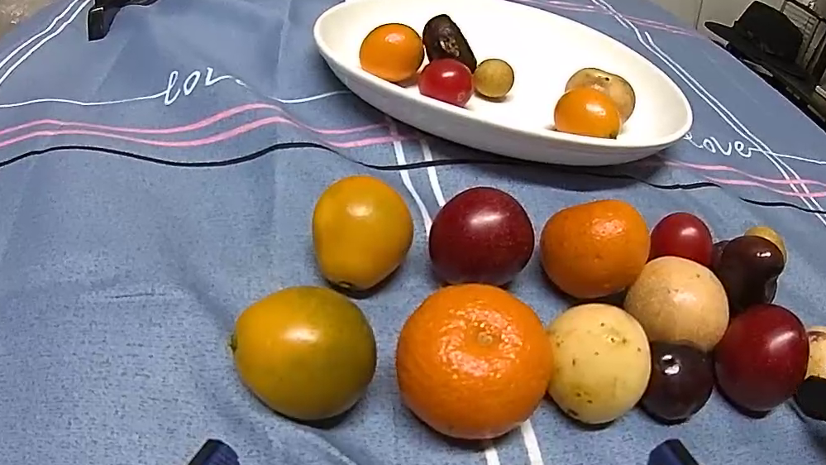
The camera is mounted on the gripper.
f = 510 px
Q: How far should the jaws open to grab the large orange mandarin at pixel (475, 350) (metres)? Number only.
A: 0.044
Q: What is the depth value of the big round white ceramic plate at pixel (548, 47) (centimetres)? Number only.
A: 38.1
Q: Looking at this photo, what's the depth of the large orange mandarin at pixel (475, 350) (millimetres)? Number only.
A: 135
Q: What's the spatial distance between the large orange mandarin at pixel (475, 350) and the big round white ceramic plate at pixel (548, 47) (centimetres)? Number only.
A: 34.2
